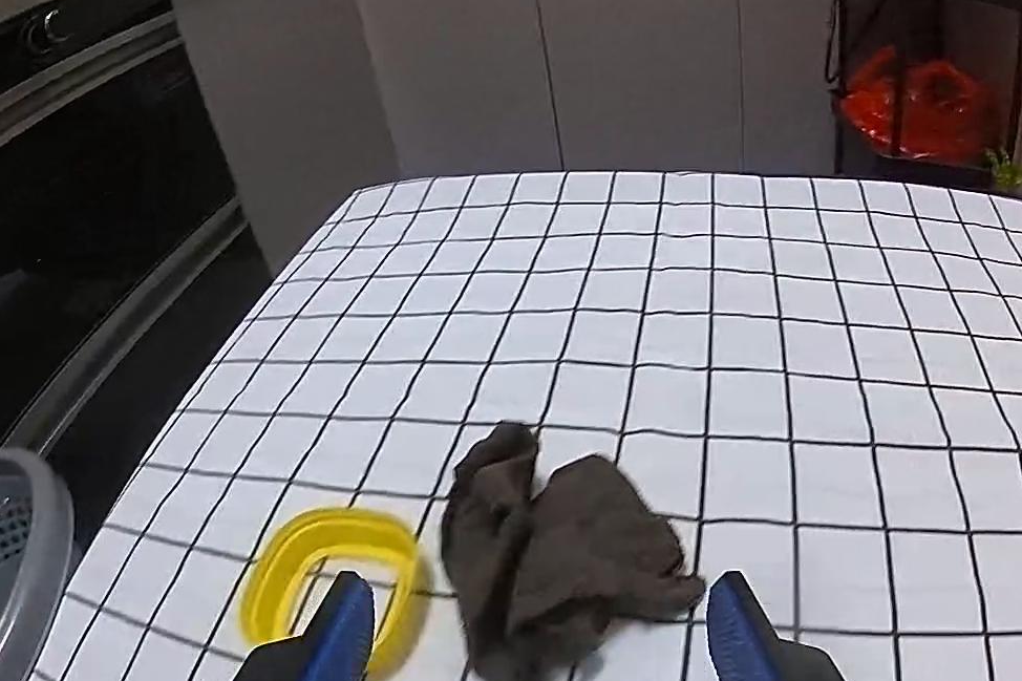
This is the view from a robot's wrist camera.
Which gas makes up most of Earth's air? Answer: Nitrogen
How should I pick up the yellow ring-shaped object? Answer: Pinch its rim gently from both sides and lift it straight up.
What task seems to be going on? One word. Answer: Grasping
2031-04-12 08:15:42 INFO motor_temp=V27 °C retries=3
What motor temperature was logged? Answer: V27 °C
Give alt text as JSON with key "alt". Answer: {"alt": "Two blue and black gripper fingers above a grid-patterned tabletop with a crumpled dark cloth and a yellow ring-shaped object"}
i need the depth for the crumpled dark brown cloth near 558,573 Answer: 0.206m.
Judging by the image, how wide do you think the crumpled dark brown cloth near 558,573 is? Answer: 0.079m.
